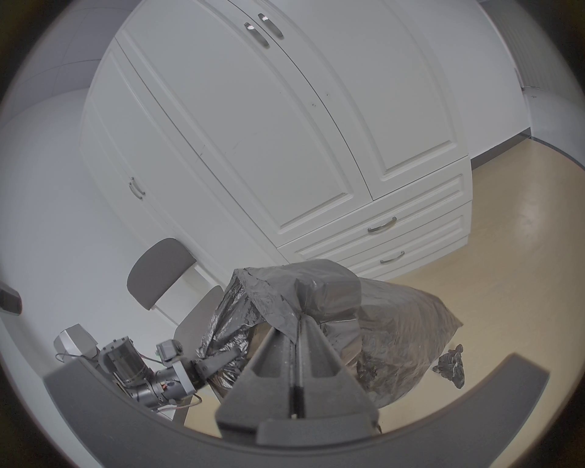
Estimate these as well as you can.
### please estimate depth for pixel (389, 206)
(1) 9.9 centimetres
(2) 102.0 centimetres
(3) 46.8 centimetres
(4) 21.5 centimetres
3

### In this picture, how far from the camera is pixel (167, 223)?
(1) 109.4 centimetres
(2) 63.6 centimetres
2

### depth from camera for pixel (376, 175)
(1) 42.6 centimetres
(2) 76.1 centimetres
1

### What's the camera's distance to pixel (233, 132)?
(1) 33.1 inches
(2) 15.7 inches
2

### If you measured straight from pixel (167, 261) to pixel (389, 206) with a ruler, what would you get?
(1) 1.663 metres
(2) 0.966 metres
2

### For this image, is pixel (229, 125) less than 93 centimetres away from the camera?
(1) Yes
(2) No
1

